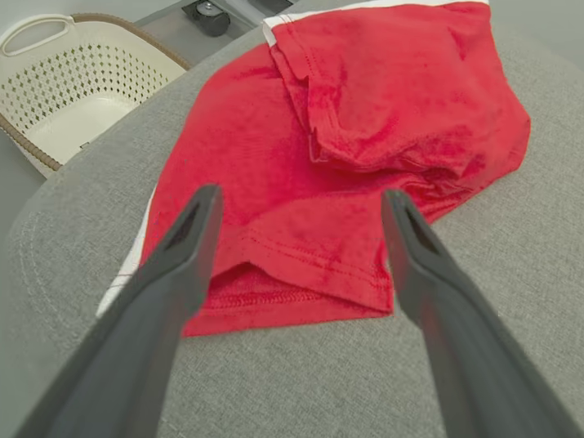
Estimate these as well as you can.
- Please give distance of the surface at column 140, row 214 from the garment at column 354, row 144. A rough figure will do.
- 12cm
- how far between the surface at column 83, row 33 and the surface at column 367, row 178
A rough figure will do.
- 56cm
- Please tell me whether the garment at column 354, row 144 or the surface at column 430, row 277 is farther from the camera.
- the garment at column 354, row 144
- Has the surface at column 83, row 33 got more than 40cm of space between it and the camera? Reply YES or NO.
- YES
